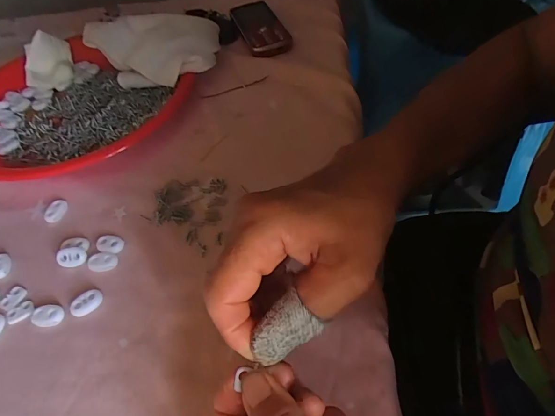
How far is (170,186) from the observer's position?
1.102 feet

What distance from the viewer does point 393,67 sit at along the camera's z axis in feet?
1.745

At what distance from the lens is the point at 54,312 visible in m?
0.270

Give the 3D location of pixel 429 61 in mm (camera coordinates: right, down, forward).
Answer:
(211, -203, 521)

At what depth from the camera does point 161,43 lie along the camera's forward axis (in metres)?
0.403

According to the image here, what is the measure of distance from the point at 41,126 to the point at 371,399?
1.353 feet

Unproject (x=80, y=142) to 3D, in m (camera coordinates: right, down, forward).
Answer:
(-0.199, -0.066, 0.385)

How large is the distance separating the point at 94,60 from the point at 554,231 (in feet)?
1.650

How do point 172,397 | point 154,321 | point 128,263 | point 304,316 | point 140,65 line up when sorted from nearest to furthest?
point 304,316
point 172,397
point 154,321
point 128,263
point 140,65

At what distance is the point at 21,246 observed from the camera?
31.4 cm

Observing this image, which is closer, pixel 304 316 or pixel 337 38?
pixel 304 316

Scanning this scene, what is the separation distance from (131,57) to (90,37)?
4.7 centimetres

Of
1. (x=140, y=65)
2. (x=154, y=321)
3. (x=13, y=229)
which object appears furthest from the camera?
(x=140, y=65)

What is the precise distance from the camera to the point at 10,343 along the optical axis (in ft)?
0.865

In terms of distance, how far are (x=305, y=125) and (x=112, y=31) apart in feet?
0.757

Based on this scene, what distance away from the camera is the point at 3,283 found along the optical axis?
293 millimetres

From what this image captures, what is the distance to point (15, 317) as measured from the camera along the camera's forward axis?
27.5 cm

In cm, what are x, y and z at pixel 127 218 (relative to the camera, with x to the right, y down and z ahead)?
(-12.7, 0.9, 32.2)

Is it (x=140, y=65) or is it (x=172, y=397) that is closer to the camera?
(x=172, y=397)

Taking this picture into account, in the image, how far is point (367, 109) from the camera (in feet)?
1.912

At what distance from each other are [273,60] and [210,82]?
0.276 feet

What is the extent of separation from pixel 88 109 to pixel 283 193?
31.4cm

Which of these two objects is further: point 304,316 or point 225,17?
point 225,17
